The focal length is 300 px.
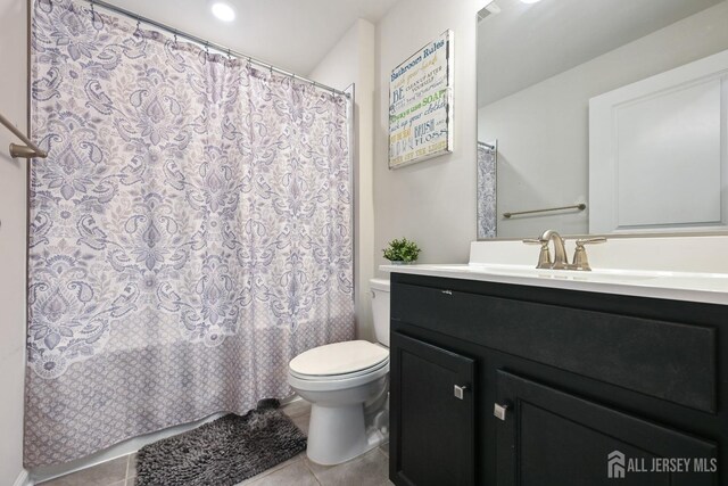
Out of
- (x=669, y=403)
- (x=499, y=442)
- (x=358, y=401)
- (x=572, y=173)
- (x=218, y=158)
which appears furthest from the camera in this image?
(x=218, y=158)

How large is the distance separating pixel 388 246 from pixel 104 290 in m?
1.41

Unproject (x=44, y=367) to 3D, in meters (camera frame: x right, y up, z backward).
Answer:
(-1.22, -0.47, -1.16)

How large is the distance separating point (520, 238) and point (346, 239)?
41.7 inches

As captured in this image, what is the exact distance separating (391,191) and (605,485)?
5.02ft

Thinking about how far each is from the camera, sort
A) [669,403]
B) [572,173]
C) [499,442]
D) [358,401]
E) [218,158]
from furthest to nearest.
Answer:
[218,158]
[358,401]
[572,173]
[499,442]
[669,403]

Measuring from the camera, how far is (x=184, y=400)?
4.75 ft

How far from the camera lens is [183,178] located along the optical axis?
4.77ft

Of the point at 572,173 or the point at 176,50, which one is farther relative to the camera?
the point at 176,50

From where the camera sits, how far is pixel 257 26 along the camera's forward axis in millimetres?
1952

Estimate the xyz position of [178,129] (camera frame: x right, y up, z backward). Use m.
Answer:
(-0.89, 0.54, -1.44)

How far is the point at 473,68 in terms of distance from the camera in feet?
4.58

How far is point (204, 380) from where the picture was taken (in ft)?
4.90

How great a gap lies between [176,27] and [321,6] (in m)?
0.96

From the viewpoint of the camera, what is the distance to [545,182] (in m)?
1.18

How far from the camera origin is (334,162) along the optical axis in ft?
6.37

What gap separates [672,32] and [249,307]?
1.94m

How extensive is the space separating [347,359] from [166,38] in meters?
1.72

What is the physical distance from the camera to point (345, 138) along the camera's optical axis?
200 centimetres

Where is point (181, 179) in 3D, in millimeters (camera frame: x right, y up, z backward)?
(-876, 306, -1449)

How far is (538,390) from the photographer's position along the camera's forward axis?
26.6 inches

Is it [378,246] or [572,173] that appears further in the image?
[378,246]

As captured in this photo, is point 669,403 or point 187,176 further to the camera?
point 187,176
